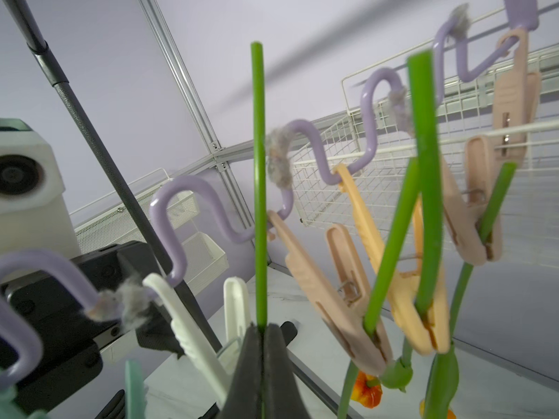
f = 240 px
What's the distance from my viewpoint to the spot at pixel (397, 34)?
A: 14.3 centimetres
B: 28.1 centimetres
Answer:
B: 28.1 centimetres
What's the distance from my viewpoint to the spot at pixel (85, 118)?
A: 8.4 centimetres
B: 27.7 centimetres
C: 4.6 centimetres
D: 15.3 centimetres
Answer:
B: 27.7 centimetres
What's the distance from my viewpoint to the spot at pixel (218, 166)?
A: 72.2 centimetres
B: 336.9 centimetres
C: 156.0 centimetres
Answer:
A: 72.2 centimetres
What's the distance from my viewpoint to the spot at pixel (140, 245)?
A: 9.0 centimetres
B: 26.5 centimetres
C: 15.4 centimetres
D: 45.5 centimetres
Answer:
C: 15.4 centimetres
